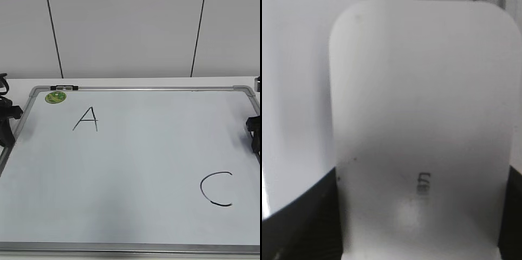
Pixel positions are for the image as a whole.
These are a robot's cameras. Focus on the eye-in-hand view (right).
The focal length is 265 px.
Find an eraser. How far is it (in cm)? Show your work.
Location: (424, 124)
Opposite edges: (333, 130), (511, 130)
Size in the image = 511 - 333 = 178 px
Real size ~ 6.0 cm
Distance = focal length * real size / size in the image = 265 * 6.0 / 178 = 8.9 cm
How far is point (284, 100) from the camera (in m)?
0.132
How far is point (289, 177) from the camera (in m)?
0.141
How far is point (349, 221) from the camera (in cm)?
9.6
